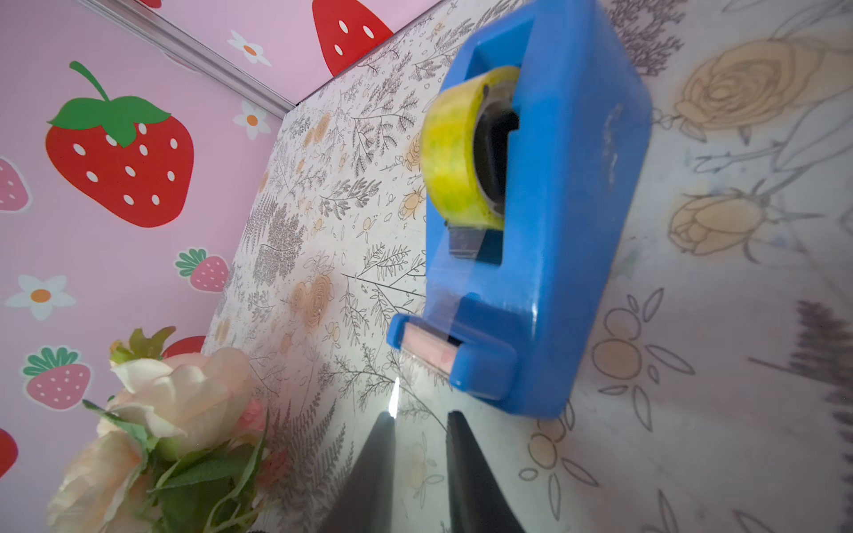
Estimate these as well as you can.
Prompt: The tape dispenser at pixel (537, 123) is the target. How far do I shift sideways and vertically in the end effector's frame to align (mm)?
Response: Right 29 millimetres, up 83 millimetres.

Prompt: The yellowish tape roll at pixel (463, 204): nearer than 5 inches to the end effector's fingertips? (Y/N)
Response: Y.

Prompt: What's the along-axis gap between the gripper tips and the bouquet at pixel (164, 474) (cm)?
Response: Around 2.9 centimetres.

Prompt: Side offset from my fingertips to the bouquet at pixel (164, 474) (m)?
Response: Left 0.134 metres.

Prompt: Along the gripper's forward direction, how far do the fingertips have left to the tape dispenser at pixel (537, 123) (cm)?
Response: Around 2.1 centimetres.

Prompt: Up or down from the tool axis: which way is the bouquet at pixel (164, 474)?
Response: Down.

